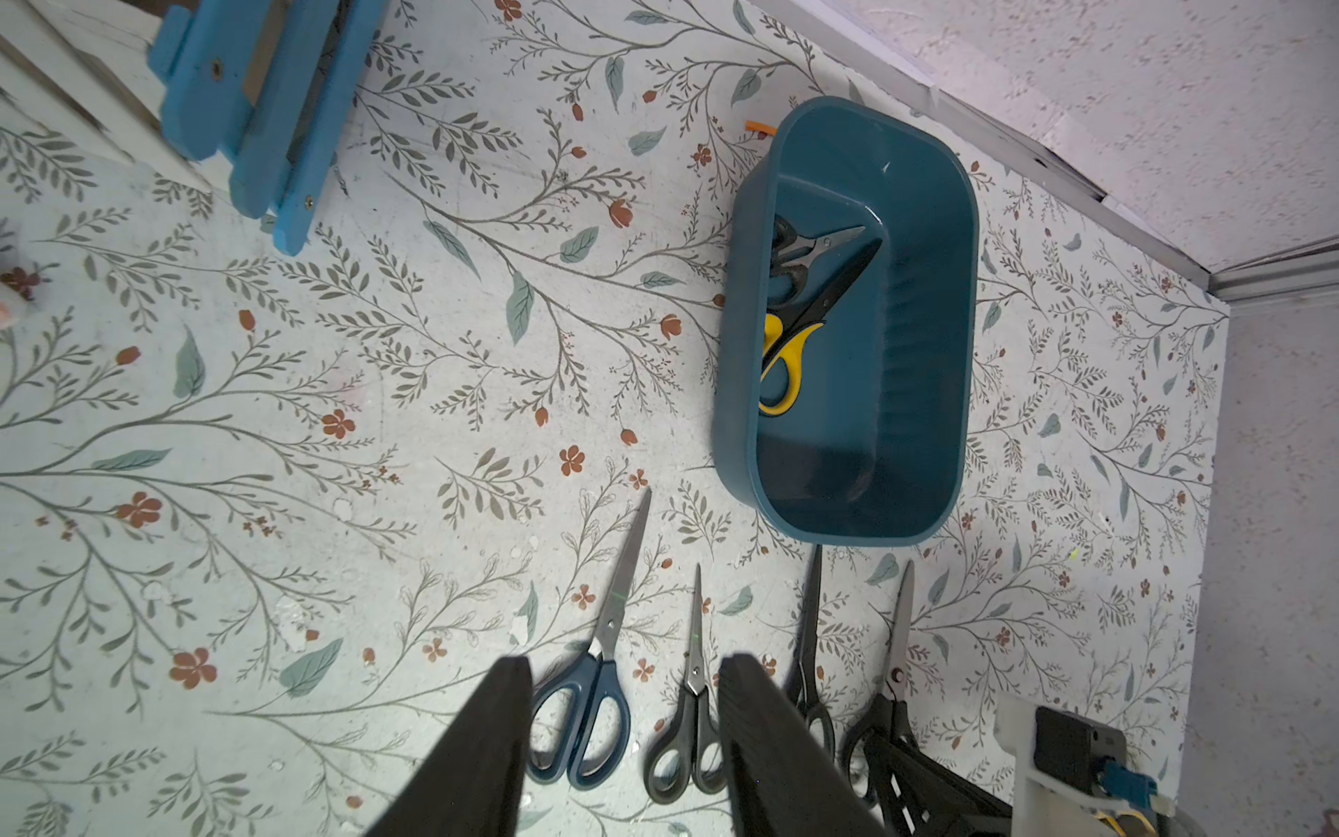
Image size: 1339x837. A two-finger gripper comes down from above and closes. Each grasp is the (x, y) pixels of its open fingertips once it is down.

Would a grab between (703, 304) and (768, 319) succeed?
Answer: Yes

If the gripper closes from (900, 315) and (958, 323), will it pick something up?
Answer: Yes

